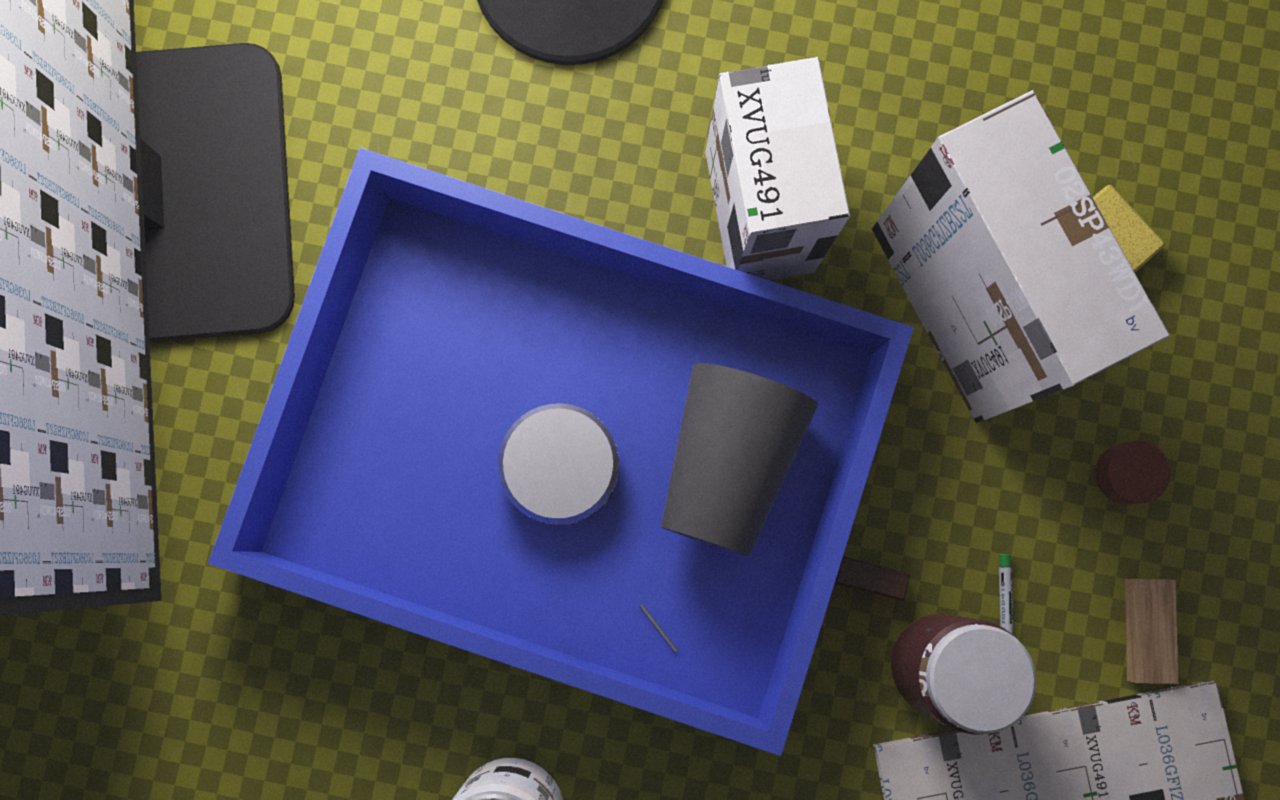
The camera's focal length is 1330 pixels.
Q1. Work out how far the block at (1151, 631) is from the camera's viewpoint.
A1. It's roughly 94.3 cm from the lens.

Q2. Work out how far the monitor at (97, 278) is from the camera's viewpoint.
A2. It's roughly 81.7 cm from the lens.

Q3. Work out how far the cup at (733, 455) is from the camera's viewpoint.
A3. It's roughly 88.5 cm from the lens.

